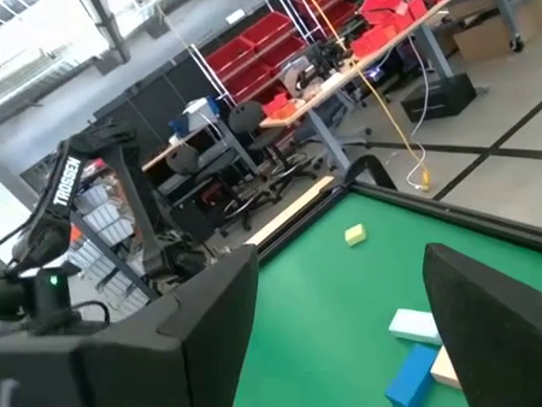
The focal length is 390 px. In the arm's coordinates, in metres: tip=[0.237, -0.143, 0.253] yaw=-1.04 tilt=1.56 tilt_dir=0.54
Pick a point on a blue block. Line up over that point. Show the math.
Blue block: at (411, 382)
Where the gripper would land: below the image
Error right in the image: about -0.058 m
Error up in the image: about 0.174 m
Image right, in the arm's axes = (cos(yaw), sin(yaw)) = (cos(-1.04), sin(-1.04)) = (0.506, -0.862)
Image up, in the arm's axes = (-sin(yaw), cos(yaw)) = (0.862, 0.506)
Move = error right * image right + error up * image up = -0.058 * (0.506, -0.862) + 0.174 * (0.862, 0.506) = (0.121, 0.138) m
New position = tip + move = (0.237, -0.143) + (0.121, 0.138) = (0.358, -0.005) m
Distance to move = sqrt(0.121^2 + 0.138^2) = 0.184 m
Lined up to begin with (within 0.02 m)? 0.184 >= 0.02, so no
